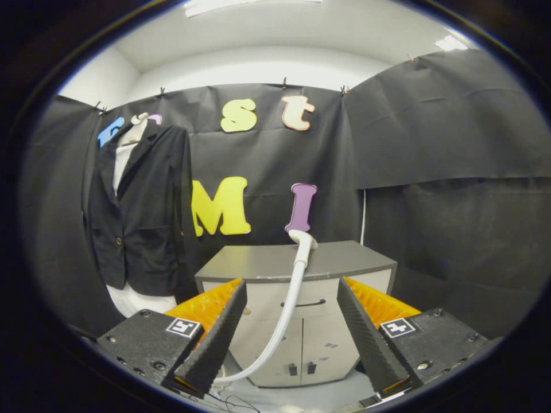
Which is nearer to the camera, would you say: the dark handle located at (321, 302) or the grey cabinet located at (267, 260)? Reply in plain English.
Comparing the dark handle located at (321, 302) and the grey cabinet located at (267, 260), the smaller distance from the camera belongs to the dark handle.

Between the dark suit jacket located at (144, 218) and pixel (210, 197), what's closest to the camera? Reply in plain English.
Comparing the dark suit jacket located at (144, 218) with pixel (210, 197), the nearer to the camera is the dark suit jacket located at (144, 218).

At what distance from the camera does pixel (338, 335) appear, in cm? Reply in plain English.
The image puts pixel (338, 335) at a depth of 40.4 centimetres.

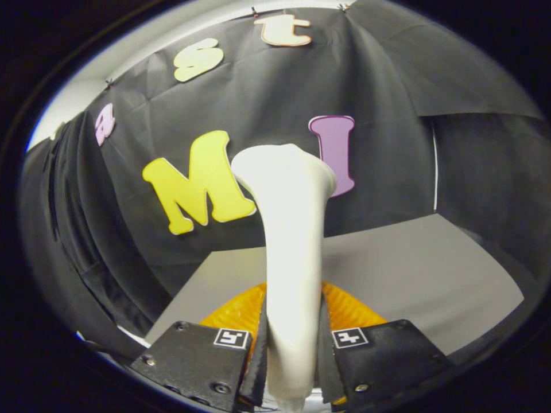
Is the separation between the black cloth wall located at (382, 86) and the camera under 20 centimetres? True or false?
False.

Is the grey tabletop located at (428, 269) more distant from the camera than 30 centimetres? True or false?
False.

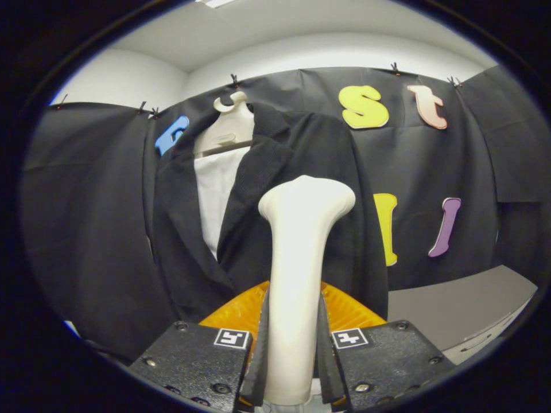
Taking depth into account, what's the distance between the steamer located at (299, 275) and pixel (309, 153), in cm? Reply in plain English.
The steamer located at (299, 275) and pixel (309, 153) are 19.9 centimetres apart.

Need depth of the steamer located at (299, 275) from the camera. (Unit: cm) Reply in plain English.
Measured from the camera, the steamer located at (299, 275) is 10.7 centimetres away.

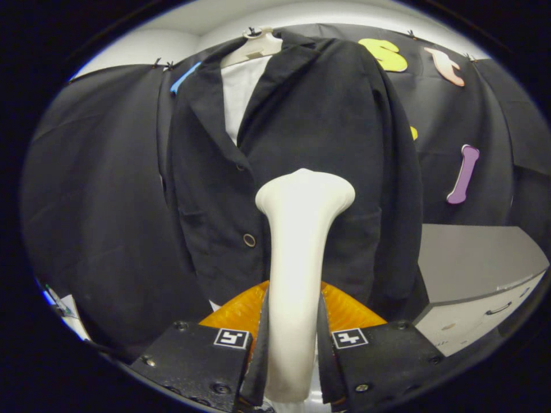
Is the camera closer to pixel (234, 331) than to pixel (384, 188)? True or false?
True.

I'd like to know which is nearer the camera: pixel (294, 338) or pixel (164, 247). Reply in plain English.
The nearer to the camera, of pixel (294, 338) and pixel (164, 247), is pixel (294, 338).

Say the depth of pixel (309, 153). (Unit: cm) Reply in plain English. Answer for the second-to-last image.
The camera is separated from pixel (309, 153) by 24.9 centimetres.

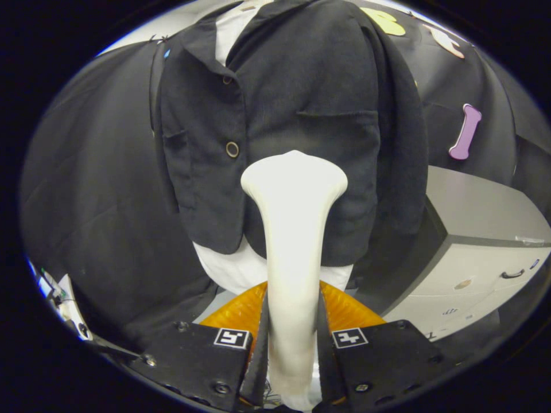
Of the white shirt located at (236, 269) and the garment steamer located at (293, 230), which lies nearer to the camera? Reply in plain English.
In this photo, of the white shirt located at (236, 269) and the garment steamer located at (293, 230), the one closer to the camera is the garment steamer.

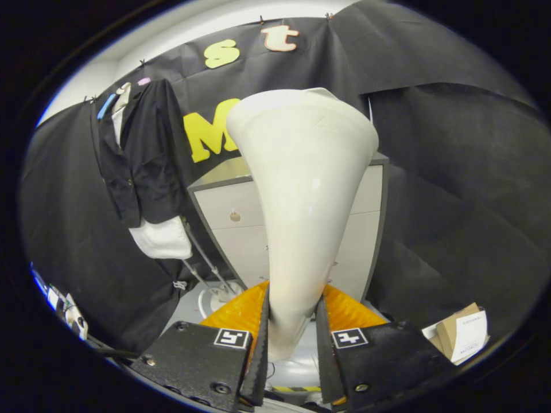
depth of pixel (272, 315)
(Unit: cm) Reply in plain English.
Pixel (272, 315) is at a depth of 9.7 centimetres.

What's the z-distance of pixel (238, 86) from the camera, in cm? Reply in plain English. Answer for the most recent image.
The distance between the camera and pixel (238, 86) comes out to 49.1 centimetres.

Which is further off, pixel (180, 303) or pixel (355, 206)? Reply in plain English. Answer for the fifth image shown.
From the camera's viewpoint, the farther of pixel (180, 303) and pixel (355, 206) is pixel (180, 303).

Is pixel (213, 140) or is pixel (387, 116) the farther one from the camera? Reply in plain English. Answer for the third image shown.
Comparing pixel (213, 140) with pixel (387, 116), the object at greater depth is pixel (387, 116).

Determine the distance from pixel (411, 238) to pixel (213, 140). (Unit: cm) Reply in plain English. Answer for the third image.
The direct distance between pixel (411, 238) and pixel (213, 140) works out to 72.4 centimetres.

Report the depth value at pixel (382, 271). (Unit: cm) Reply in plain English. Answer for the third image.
The distance between the camera and pixel (382, 271) comes out to 21.4 centimetres.

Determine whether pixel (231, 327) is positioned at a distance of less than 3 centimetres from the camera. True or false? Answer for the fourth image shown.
False.

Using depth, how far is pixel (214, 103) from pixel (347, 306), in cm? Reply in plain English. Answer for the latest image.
The Euclidean distance from pixel (214, 103) to pixel (347, 306) measures 69.7 centimetres.

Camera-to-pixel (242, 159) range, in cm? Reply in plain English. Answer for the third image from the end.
Relative to the camera, pixel (242, 159) sits at a depth of 24.0 centimetres.

